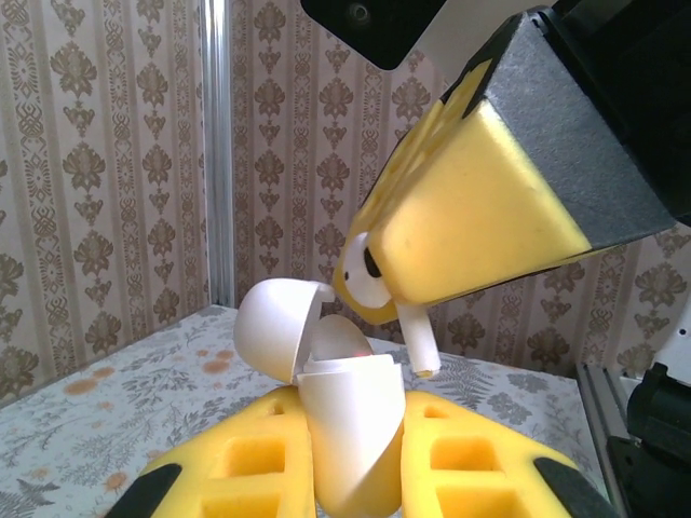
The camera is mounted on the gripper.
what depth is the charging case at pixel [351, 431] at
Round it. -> 7 centimetres
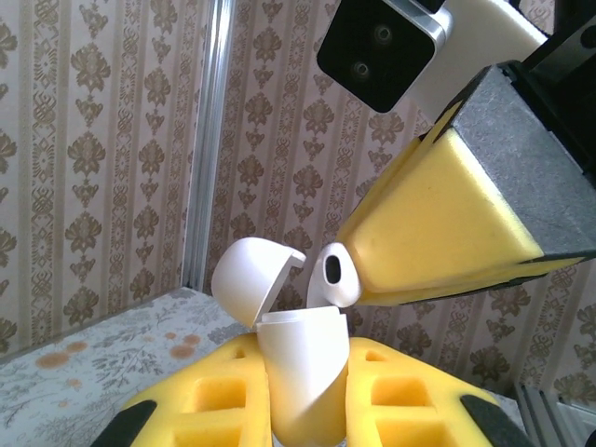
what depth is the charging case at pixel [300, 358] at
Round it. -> 7 centimetres
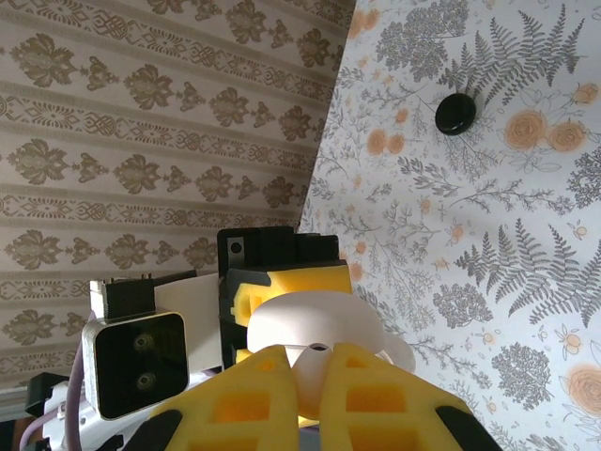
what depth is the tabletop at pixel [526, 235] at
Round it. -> 37 centimetres
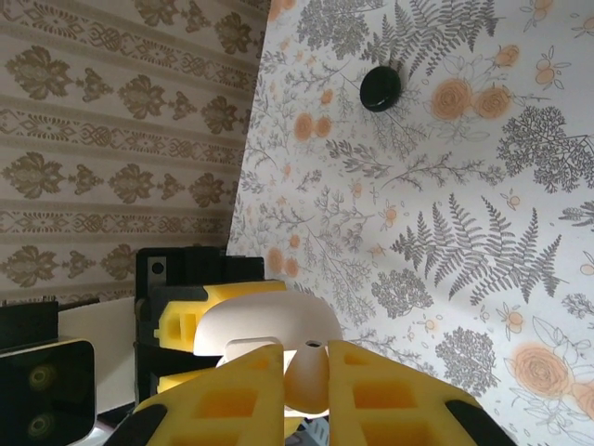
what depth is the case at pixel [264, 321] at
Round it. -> 10 centimetres
